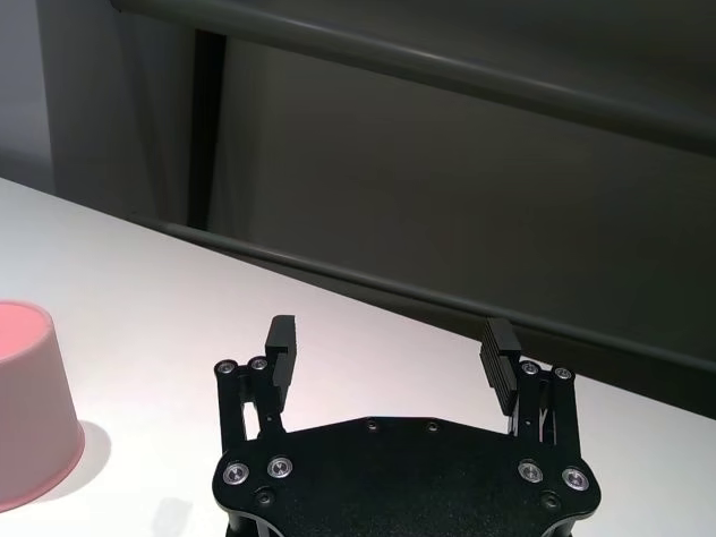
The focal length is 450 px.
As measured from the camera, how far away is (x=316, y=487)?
0.335 ft

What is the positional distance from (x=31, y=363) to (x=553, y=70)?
0.830m

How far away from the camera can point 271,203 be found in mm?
926

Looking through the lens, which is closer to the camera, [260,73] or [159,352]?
[159,352]

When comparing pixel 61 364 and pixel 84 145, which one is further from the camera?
pixel 84 145

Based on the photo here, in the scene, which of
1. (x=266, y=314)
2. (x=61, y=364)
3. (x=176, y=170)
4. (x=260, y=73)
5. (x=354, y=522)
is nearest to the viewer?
(x=354, y=522)

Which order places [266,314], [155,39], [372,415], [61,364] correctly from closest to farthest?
[61,364] < [372,415] < [266,314] < [155,39]

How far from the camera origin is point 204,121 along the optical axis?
0.908m

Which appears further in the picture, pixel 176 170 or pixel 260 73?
pixel 176 170

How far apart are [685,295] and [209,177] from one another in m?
1.003

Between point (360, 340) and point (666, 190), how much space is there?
71.0 centimetres

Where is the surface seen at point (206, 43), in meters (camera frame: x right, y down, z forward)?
(-0.286, -0.424, 0.844)

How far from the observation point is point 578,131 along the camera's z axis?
0.776m

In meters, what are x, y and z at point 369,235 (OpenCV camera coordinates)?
(0.024, -0.068, 0.919)

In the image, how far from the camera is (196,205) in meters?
0.987

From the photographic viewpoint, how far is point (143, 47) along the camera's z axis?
2.283 ft

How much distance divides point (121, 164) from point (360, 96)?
16.54 inches

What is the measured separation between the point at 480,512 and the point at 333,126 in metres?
0.812

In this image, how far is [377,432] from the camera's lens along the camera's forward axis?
0.118 meters

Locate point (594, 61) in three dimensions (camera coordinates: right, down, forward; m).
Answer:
(0.396, -0.346, 0.743)

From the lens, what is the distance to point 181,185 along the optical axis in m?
0.933

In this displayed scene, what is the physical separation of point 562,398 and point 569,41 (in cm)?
78.0

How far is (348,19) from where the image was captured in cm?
77.6
